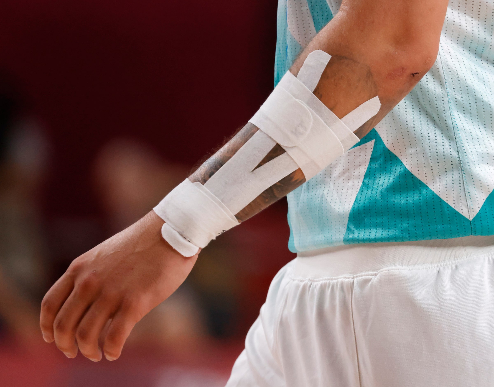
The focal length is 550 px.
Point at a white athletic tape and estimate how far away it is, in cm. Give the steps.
Location: (242, 173)
Edges: (167, 240), (377, 98)
Apparent span = √((377 − 167)² + (240 − 98)²) = 254 px
True span ≈ 26.0 cm
Depth = focal length × true span ÷ apparent span = 550 × 26.0 ÷ 254 = 56.3 cm
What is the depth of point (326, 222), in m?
0.685
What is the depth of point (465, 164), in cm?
61.1
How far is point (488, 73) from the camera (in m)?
0.660
